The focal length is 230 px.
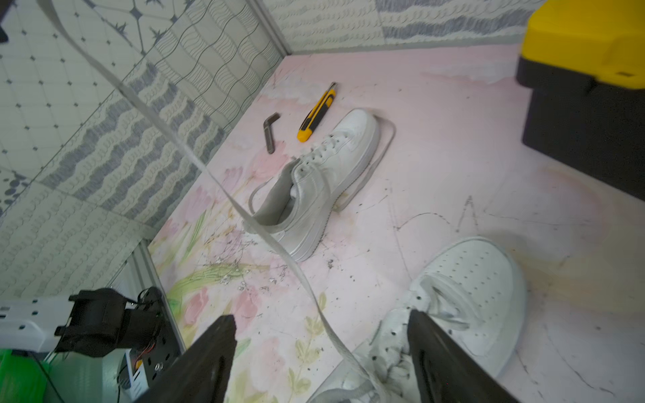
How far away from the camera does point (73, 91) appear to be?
49.0cm

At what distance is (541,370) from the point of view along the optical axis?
0.203 m

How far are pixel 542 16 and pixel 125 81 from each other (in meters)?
0.748

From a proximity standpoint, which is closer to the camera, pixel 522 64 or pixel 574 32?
pixel 574 32

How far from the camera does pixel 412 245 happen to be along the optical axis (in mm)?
303

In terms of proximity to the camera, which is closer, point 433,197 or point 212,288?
point 433,197

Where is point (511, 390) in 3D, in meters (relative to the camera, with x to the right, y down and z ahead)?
(0.175, 0.165, 0.206)

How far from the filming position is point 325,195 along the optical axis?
345mm

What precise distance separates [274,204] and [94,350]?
0.370 m

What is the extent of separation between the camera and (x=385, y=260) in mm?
311

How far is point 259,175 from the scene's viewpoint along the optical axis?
537 mm

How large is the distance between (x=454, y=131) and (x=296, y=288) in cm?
33.4

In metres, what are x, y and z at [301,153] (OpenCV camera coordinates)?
(-0.038, -0.090, 0.500)

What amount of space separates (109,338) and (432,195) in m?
0.561

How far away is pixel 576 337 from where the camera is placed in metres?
0.201

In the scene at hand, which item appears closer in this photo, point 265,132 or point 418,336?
point 418,336

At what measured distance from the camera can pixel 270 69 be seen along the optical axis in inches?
31.03

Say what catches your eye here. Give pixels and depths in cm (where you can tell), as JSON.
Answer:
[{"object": "long pale lace", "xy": [167, 129]}, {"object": "yellow utility knife", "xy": [315, 115], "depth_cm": 50.4}]
